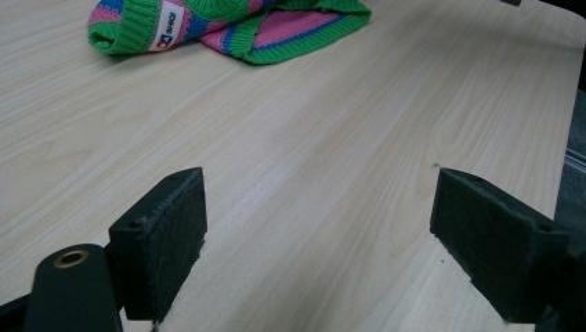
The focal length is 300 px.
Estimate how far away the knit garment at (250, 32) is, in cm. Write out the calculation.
Real size ~ 20.7 cm
Endpoints: (89, 32), (350, 32)
Apparent size = 350 - 89 = 261 px
Depth = focal length * real size / apparent size = 300 * 20.7 / 261 = 23.8 cm
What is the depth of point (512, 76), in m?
0.255
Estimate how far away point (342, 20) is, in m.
0.280
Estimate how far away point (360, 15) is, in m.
0.286
